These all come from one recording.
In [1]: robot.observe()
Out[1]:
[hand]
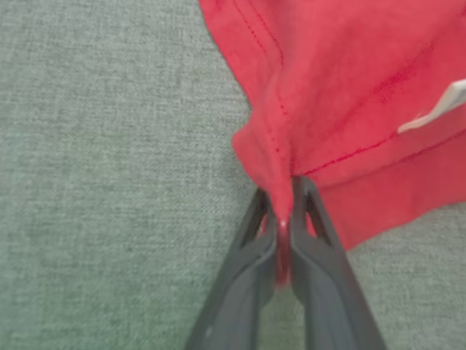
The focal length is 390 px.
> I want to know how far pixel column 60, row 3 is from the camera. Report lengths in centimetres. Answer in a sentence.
Its depth is about 13.6 centimetres.
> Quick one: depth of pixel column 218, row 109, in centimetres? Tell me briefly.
About 12.1 centimetres.
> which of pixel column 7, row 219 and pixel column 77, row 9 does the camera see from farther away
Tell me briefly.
Looks like pixel column 77, row 9.
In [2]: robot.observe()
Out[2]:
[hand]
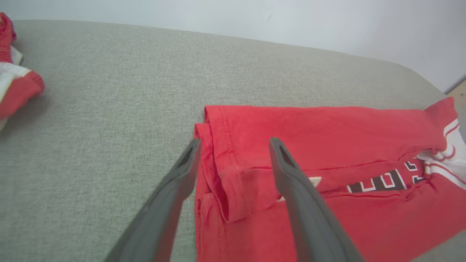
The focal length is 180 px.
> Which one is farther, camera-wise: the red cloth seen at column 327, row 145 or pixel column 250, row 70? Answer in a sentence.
That would be pixel column 250, row 70.
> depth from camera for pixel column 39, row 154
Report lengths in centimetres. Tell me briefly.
Looks like 12.8 centimetres.
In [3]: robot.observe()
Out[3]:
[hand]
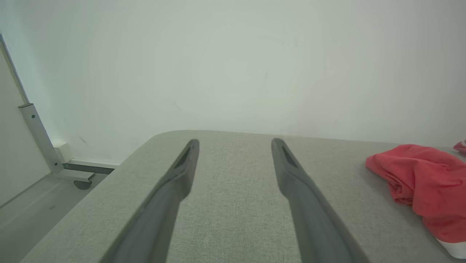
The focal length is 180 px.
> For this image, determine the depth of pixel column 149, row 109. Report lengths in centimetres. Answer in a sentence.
It's 67.3 centimetres away.
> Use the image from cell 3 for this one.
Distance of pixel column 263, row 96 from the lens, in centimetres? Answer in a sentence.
It's about 61.4 centimetres away.
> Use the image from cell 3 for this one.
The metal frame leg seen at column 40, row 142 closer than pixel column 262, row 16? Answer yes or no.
no
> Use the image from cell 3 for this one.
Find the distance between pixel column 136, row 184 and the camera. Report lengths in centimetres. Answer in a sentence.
It's about 31.7 centimetres away.
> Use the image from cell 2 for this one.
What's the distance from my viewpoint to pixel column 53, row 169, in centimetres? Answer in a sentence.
The depth is 12.5 centimetres.
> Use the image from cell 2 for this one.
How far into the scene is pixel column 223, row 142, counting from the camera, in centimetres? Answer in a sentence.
Pixel column 223, row 142 sits about 15.7 centimetres away.
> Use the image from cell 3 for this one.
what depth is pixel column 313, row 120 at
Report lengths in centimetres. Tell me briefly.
Maybe 63.2 centimetres.
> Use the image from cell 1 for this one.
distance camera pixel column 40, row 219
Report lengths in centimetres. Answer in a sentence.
It's roughly 10.3 centimetres from the lens.
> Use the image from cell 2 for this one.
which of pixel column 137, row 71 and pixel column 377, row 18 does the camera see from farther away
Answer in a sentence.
That would be pixel column 377, row 18.
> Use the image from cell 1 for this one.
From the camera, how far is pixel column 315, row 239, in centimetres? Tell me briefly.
Close to 8.1 centimetres.
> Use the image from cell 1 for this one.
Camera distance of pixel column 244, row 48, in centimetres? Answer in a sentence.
The depth is 13.1 centimetres.
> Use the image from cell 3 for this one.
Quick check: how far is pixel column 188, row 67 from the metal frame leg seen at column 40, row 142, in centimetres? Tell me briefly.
About 67.6 centimetres apart.
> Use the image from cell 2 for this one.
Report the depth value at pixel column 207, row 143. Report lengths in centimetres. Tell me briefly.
Maybe 15.7 centimetres.
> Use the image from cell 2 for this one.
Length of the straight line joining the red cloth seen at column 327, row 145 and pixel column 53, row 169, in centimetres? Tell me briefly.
Best guess: 24.3 centimetres.
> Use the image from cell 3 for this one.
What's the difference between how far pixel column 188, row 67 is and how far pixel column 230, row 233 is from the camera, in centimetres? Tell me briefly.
By about 36.6 centimetres.
